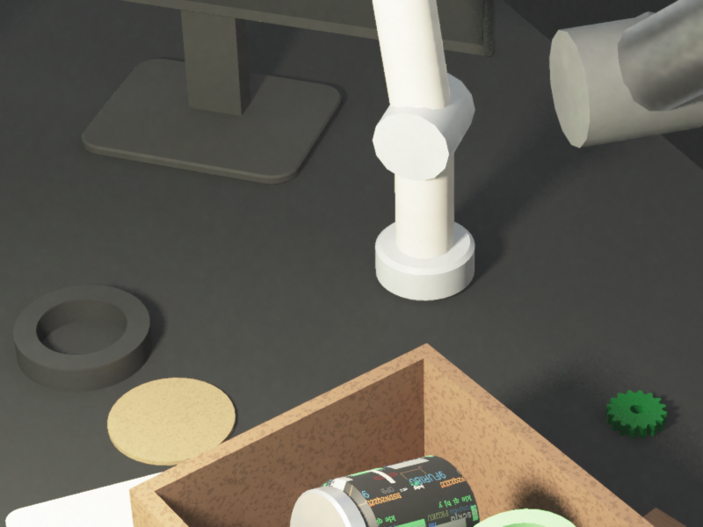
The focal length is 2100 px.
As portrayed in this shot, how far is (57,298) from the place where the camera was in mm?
1784

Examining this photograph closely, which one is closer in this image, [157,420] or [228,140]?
[157,420]

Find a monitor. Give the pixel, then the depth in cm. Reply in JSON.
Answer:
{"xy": [239, 104], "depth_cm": 202.5}

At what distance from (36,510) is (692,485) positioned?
50.3cm

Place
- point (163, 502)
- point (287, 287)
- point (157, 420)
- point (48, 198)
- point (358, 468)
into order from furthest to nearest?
point (48, 198) > point (287, 287) > point (157, 420) > point (358, 468) > point (163, 502)

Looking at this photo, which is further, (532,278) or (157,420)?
(532,278)

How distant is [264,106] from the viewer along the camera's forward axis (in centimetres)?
204.5

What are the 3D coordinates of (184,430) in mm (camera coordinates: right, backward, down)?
(-133, -1673, 133)

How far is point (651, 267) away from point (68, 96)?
0.623 meters

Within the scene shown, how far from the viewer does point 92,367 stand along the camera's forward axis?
5.604ft

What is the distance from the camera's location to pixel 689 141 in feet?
9.244

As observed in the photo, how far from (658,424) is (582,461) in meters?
0.072

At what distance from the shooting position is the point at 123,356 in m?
1.719

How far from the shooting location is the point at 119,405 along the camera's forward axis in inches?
66.93

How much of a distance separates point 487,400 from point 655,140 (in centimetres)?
56.3

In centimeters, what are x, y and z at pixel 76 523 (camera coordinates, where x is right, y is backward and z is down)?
(-20.8, -159.4, 19.8)

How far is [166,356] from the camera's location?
1756 mm

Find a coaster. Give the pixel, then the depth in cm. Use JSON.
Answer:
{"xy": [170, 421], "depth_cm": 168.3}

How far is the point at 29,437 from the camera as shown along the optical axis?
5.502 feet
